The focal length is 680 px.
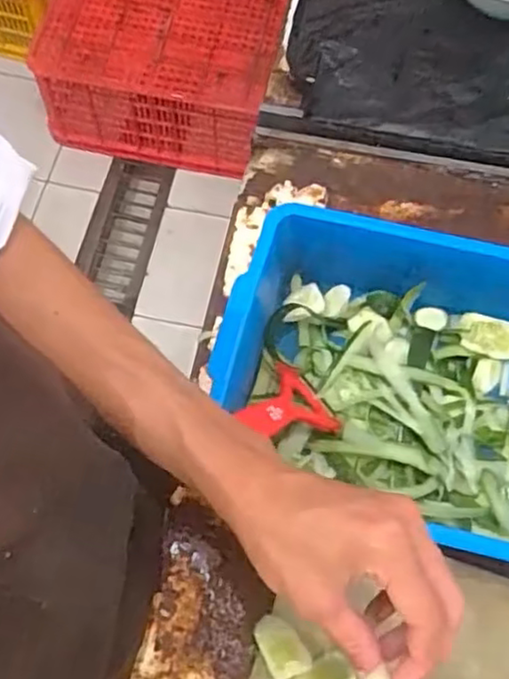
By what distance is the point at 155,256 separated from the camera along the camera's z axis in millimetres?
1724

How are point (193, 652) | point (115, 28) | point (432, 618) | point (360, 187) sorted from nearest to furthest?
point (432, 618) → point (193, 652) → point (360, 187) → point (115, 28)

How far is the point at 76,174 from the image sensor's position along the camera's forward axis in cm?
179.2

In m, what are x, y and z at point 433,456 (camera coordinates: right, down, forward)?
(0.142, 0.093, 0.535)

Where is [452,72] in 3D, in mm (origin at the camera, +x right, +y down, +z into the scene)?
(216, -291, 735)

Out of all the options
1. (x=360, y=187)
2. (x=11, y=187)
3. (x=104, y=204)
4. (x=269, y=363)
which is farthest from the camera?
(x=104, y=204)

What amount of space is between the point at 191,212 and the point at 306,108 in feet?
3.290

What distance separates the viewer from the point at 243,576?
0.541 metres

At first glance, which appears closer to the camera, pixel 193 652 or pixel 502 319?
pixel 193 652

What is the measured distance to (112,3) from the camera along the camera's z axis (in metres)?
1.623

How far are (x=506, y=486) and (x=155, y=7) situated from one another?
4.867 feet

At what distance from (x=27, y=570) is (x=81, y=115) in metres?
1.561

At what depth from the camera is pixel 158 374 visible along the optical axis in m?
0.388

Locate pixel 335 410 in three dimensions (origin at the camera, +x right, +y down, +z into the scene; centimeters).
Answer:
(6.9, 6.0, 57.8)

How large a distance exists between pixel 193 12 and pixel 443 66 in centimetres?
108.7

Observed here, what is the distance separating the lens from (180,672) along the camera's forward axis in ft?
1.691

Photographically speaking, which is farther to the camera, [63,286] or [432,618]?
[63,286]

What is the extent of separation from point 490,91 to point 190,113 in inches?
39.02

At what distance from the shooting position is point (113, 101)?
1620mm

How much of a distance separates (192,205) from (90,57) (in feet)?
1.344

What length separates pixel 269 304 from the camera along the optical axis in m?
0.600

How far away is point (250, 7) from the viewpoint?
163.6cm

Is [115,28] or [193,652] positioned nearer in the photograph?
[193,652]
